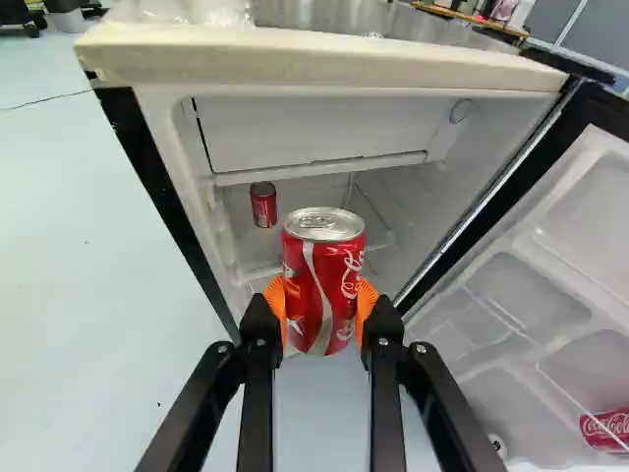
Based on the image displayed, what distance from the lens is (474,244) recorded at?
40.4cm

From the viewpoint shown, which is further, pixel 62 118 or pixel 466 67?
pixel 62 118

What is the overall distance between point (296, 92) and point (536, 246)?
352 mm

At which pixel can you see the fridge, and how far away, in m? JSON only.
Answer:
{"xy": [323, 67], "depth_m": 0.163}

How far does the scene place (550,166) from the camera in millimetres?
292

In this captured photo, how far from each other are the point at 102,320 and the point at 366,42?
0.975 m

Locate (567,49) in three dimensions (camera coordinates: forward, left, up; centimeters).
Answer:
(217.2, -240.2, 192.0)

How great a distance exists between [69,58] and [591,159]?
3666mm

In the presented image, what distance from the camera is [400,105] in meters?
0.295

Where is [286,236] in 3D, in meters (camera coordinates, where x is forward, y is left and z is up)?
(0.152, 0.024, 0.006)

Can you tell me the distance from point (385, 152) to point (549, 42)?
339.4 cm

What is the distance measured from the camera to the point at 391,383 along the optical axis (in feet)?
0.347

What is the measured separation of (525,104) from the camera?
28.2cm

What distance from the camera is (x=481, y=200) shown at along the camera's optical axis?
0.380 m

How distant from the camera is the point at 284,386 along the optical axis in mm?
665

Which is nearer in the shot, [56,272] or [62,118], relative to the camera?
[56,272]

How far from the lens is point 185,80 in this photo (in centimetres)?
14.3

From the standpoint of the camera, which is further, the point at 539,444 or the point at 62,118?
the point at 62,118
